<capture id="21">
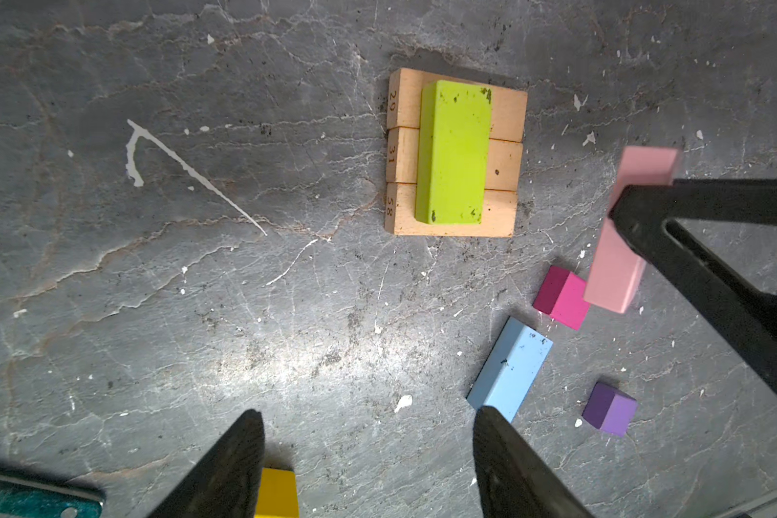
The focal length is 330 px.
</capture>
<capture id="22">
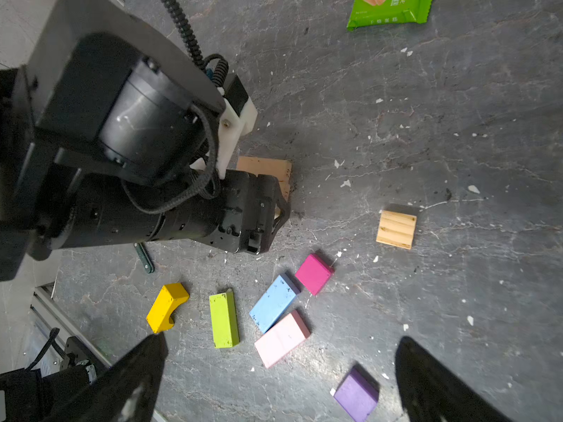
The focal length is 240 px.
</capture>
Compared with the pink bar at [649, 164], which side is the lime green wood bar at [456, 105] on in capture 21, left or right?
Left
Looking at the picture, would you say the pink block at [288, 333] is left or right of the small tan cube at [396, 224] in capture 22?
Left
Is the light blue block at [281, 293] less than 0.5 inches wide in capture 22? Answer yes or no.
No
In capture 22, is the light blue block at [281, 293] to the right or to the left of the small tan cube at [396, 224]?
Left
